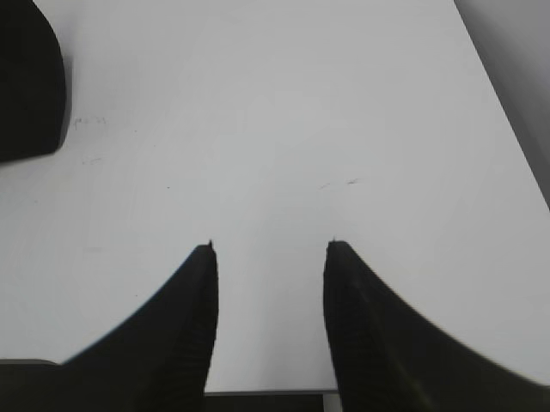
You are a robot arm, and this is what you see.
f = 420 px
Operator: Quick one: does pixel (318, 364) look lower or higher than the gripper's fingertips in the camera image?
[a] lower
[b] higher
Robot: [a]
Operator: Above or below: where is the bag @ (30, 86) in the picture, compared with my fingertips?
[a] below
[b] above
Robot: [b]
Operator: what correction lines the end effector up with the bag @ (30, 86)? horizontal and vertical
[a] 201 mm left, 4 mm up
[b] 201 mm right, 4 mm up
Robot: [a]
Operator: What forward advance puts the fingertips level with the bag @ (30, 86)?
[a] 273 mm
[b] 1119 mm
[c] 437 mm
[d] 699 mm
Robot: [a]
